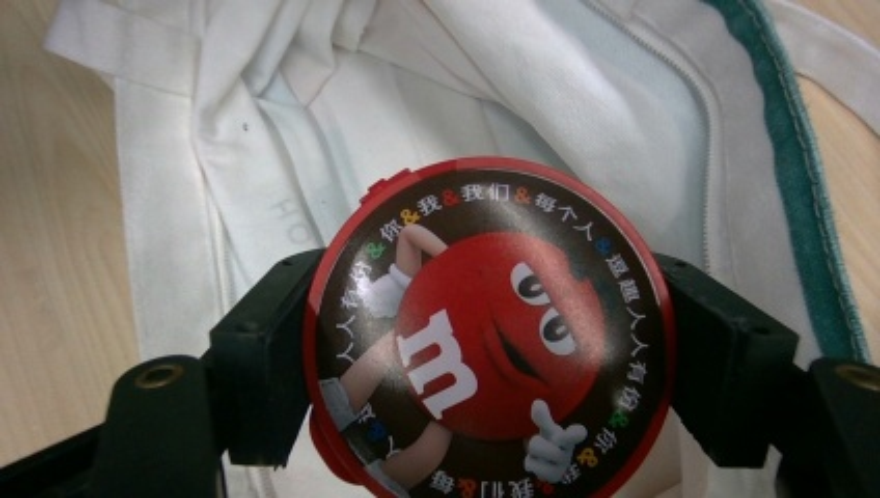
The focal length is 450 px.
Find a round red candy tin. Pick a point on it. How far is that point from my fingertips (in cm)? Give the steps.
Where the fingertips would meet: at (474, 275), depth ≈ 11.2 cm
Round red candy tin: at (490, 335), depth ≈ 7.4 cm
Forward = object depth − fingertip depth = 7.4 − 11.2 = -3.8 cm
Right of the fingertips ≈ 0.0 cm
Down from the fingertips ≈ 0.8 cm
Straight-line distance = √(forward² + right² + down²) = √((-3.8)² + 0.0² + 0.8²) = 3.9 cm
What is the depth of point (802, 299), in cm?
10.9
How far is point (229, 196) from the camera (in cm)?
18.1
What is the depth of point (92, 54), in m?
0.164
